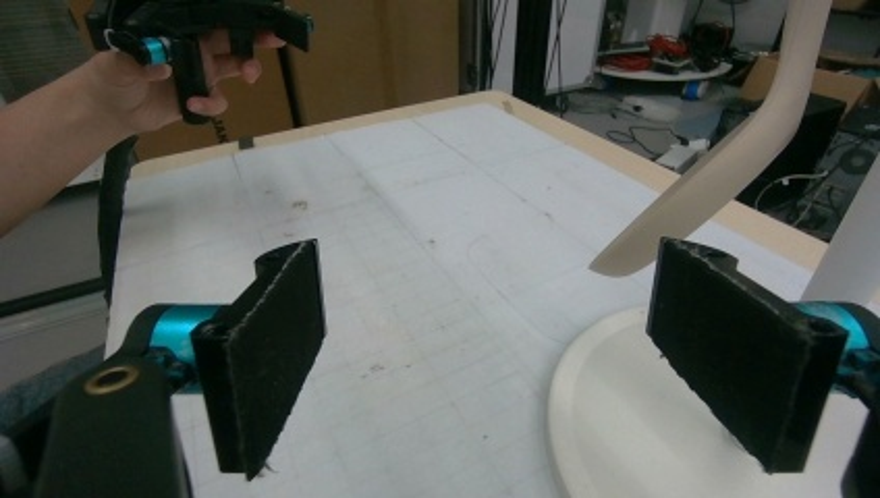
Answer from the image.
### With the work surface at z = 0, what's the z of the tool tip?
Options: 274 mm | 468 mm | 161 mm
161 mm

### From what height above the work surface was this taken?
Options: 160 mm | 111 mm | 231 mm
231 mm

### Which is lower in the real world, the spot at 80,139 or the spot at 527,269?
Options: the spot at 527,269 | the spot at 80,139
the spot at 527,269

